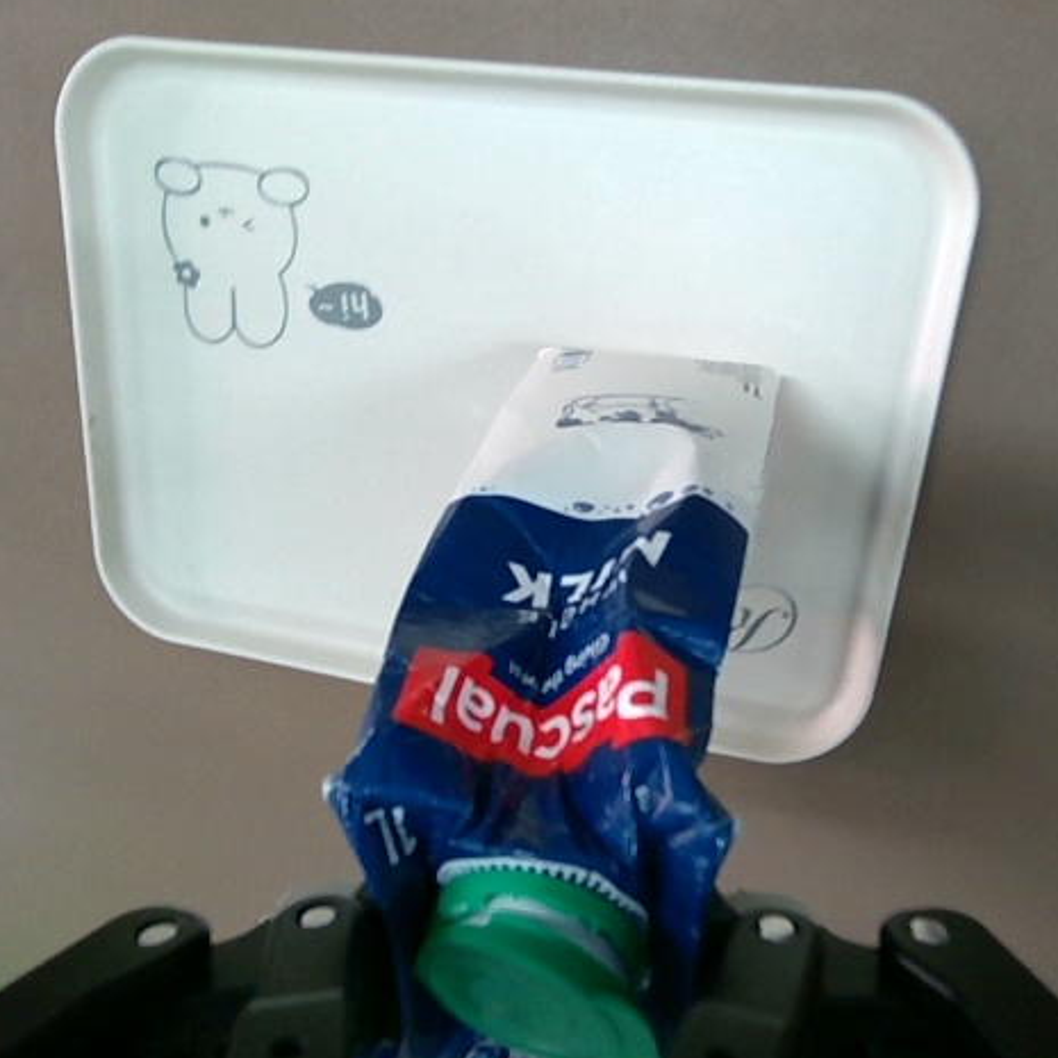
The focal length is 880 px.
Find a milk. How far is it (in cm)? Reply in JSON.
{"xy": [581, 665], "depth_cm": 13.9}
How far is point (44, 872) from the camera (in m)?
0.43
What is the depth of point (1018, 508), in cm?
28.5
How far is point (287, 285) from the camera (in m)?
0.32
